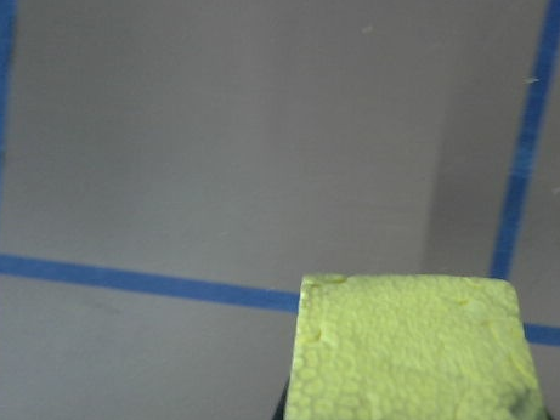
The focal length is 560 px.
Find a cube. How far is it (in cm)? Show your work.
Location: (413, 367)
Opposite edges: (290, 378), (537, 378)
Size in pixels = 537 - 290 = 247 px
Actual size: about 5.4 cm
Depth = focal length * actual size / size in pixels = 560 * 5.4 / 247 = 12.2 cm
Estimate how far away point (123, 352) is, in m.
0.274
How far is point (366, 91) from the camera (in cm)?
26.0
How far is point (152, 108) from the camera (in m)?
0.256
